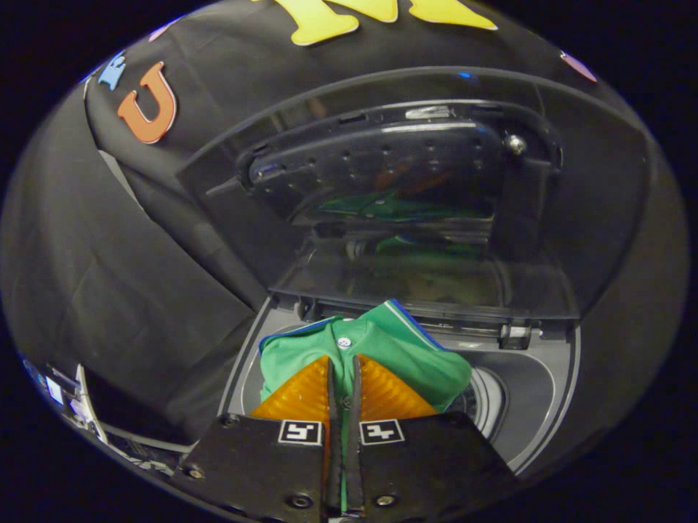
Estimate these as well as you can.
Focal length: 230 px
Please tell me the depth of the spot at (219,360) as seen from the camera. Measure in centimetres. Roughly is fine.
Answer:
The spot at (219,360) sits about 105 centimetres away.
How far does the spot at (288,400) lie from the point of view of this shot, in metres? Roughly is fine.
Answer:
0.08 metres or so.
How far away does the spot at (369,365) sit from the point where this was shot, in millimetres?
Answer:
That's 118 millimetres.
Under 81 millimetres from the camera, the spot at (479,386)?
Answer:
nope
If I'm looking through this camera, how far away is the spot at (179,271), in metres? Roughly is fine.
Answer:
It's 0.75 metres away.
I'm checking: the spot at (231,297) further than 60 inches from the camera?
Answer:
nope
